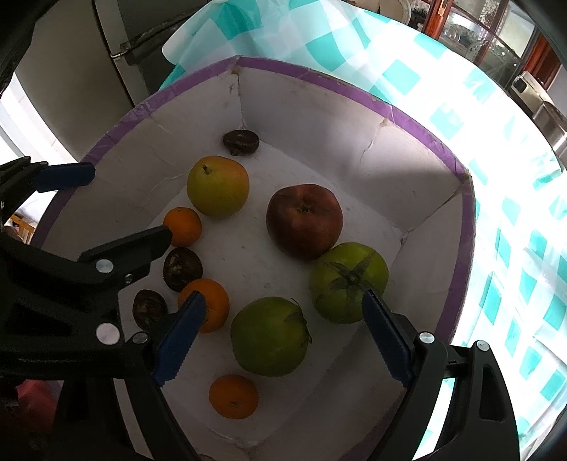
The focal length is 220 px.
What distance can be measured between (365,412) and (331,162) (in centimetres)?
22.6

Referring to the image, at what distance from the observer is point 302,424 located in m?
0.14

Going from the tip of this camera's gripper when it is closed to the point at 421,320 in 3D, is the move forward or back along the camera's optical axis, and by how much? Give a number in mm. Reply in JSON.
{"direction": "back", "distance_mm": 21}

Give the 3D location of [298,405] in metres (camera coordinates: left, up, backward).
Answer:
(-0.012, -0.157, -0.159)

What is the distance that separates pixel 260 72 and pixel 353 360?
276 mm

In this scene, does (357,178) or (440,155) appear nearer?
(440,155)

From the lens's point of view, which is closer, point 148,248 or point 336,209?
point 148,248

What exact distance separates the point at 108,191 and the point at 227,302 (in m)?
0.15

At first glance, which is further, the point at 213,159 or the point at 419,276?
the point at 213,159

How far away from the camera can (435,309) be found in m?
0.10

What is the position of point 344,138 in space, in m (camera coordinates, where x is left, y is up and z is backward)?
(-0.058, 0.095, -0.191)

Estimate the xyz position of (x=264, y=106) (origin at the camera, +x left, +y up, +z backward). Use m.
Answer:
(0.022, 0.143, -0.209)

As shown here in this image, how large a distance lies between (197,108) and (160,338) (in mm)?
205

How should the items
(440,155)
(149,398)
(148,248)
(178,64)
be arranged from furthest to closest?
(178,64)
(440,155)
(148,248)
(149,398)

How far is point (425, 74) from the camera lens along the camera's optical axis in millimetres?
240

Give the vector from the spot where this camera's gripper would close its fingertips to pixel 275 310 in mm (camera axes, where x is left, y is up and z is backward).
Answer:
(7, -14, -16)

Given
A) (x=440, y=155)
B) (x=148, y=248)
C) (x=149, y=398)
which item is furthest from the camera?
(x=440, y=155)

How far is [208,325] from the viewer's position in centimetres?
15.5

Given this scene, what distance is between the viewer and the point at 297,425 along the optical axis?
0.14 metres

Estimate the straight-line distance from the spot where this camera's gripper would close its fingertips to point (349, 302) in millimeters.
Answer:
49

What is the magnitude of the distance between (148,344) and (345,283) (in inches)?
5.01

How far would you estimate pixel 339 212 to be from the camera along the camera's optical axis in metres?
0.17

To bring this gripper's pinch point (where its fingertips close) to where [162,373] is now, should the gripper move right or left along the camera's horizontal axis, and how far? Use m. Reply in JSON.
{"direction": "left", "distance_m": 0.044}

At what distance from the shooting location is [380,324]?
0.285ft

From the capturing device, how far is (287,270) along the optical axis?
0.673 ft

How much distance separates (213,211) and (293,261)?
0.09m

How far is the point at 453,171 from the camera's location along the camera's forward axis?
0.13 metres
